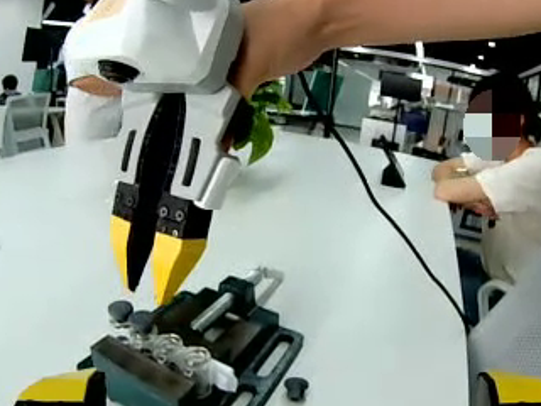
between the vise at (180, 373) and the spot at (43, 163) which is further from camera spot at (43, 163)
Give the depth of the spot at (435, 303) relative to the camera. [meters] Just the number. 0.399
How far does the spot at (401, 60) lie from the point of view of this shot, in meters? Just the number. 5.446
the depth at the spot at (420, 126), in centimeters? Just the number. 472.1
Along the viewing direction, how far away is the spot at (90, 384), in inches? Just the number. 3.4
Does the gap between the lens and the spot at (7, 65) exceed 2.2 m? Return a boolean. True
